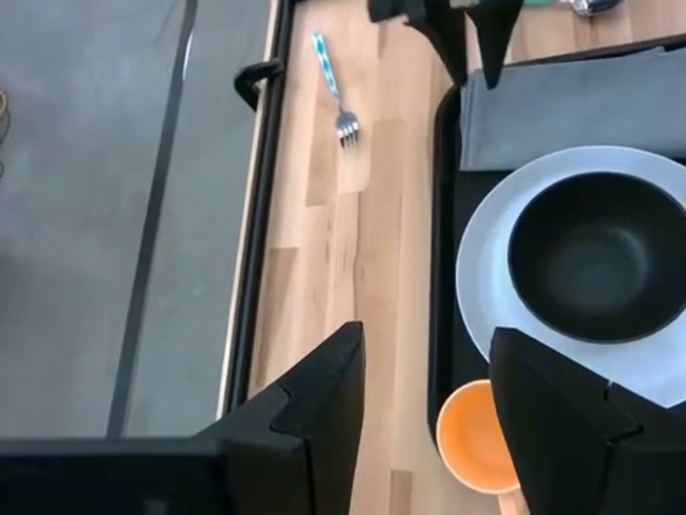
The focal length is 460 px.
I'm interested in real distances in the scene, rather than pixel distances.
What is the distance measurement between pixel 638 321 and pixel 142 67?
283.4cm

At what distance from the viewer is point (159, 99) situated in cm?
247.7

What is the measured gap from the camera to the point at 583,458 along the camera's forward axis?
0.202 feet

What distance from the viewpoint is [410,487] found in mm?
469

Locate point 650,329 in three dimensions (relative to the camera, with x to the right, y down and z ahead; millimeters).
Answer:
(245, 57, 344)

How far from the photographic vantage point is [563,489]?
0.223 feet

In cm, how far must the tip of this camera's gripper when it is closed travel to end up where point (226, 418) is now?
5.7

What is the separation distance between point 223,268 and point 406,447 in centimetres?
155.4

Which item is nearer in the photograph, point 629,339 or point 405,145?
point 629,339

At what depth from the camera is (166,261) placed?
6.813 ft

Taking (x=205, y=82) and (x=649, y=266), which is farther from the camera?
(x=205, y=82)

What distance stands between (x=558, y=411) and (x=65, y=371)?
7.985ft

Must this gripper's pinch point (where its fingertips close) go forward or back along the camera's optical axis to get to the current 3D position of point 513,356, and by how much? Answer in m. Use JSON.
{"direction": "back", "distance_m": 0.023}

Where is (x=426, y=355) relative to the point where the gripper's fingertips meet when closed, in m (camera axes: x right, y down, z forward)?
(0.072, 0.087, 0.393)

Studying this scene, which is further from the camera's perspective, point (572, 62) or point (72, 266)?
point (72, 266)

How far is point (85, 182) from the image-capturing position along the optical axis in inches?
98.22

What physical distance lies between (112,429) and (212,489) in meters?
2.179

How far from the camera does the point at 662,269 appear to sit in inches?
14.99

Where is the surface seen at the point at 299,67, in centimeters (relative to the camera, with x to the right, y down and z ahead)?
(-6.4, -28.6, 71.0)

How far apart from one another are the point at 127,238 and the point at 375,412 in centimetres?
201.9

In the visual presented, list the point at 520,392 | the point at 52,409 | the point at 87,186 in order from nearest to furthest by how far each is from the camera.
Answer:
the point at 520,392 → the point at 52,409 → the point at 87,186

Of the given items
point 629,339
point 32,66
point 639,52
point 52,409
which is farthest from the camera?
point 32,66

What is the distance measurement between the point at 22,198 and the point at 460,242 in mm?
2887

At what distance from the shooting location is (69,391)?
206.5cm

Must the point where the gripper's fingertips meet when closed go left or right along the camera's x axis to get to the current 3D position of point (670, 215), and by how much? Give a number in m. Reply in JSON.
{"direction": "right", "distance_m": 0.259}

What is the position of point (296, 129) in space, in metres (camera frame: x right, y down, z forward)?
(-0.065, -0.183, 0.674)

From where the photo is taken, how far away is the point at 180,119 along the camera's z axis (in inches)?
92.86
